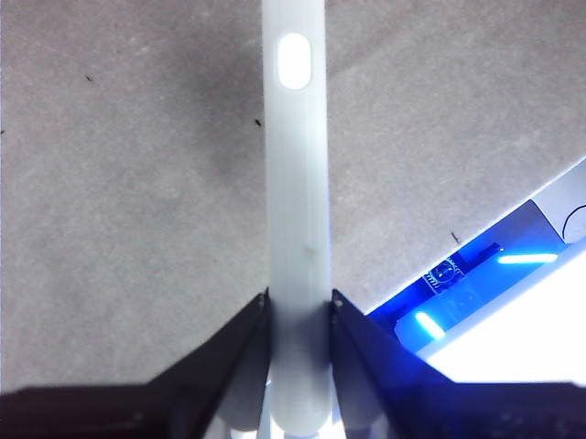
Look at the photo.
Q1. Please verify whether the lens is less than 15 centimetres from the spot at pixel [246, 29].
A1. Nope.

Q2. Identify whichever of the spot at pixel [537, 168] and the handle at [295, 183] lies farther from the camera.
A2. The spot at pixel [537, 168].

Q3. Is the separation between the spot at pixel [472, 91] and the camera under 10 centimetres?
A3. Nope.

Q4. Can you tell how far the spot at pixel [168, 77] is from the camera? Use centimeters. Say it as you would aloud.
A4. Twenty-nine centimetres.

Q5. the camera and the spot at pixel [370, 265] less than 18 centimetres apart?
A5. Nope.

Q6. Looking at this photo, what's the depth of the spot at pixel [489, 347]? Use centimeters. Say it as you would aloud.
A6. Twenty-nine centimetres.

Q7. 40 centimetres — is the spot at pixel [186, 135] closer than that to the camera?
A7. Yep.

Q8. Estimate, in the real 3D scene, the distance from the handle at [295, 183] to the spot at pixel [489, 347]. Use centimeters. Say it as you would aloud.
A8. Twenty-four centimetres.

